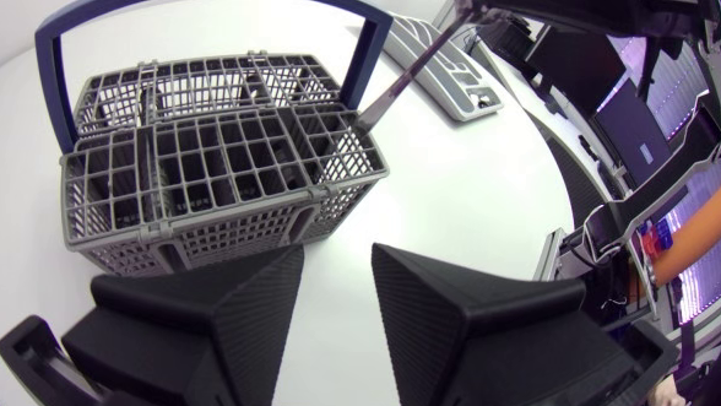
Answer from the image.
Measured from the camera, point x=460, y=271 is 67 mm away.
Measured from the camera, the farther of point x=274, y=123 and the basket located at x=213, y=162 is point x=274, y=123.
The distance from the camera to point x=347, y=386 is 217 mm.
